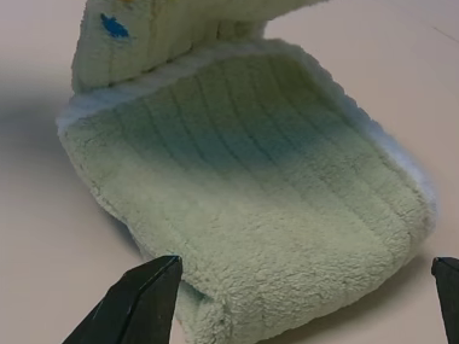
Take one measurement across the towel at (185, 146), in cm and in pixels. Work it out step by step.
Actual span: about 13.6 cm
Edge pixels: (74, 164), (368, 118)
Span in pixels = sqrt((368 - 74)^2 + (164 - 118)^2) = 298 px
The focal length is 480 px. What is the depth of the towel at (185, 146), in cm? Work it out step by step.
Depth = focal length * actual span / span in pixels = 480 * 13.6 / 298 = 21.9 cm
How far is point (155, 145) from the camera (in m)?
0.214
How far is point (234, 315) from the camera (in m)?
0.167
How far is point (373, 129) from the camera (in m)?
0.221
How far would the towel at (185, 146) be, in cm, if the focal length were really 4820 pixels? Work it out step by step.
Depth = focal length * actual span / span in pixels = 4820 * 13.6 / 298 = 220.0 cm
